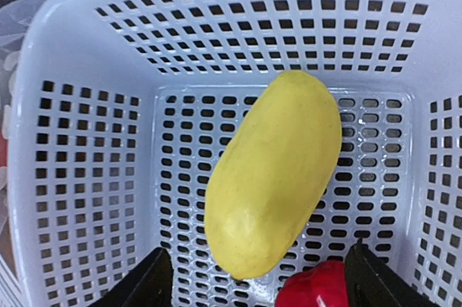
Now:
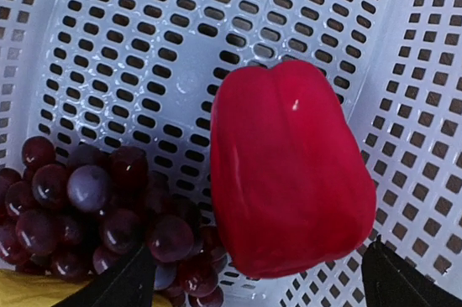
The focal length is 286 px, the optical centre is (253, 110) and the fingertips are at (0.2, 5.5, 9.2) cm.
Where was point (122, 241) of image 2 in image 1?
out of view
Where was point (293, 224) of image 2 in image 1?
out of view
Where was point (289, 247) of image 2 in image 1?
out of view
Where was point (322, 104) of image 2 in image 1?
[339, 300]
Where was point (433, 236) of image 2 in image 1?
out of view
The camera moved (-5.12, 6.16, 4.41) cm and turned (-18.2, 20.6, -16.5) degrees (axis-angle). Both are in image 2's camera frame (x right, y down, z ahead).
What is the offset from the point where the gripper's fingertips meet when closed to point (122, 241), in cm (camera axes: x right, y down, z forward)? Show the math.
In image 1: out of view, so can't triangulate
Estimated depth ≈ 10.1 cm
Right of the camera ≈ -5.4 cm
Down from the camera ≈ 5.4 cm
Offset = (right, down, depth) - fingertips = (-5.4, 5.4, 10.1) - (0.2, 5.5, 9.2) = (-5.6, -0.1, 0.9) cm
Between the fingers? no
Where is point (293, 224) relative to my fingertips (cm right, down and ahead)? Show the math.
In image 1: out of view, so can't triangulate
Estimated depth ≈ 9.5 cm
Right of the camera ≈ 1.4 cm
Down from the camera ≈ 4.0 cm
Offset = (right, down, depth) - fingertips = (1.4, 4.0, 9.5) - (0.2, 5.5, 9.2) = (1.2, -1.5, 0.3) cm
Between the fingers? maybe
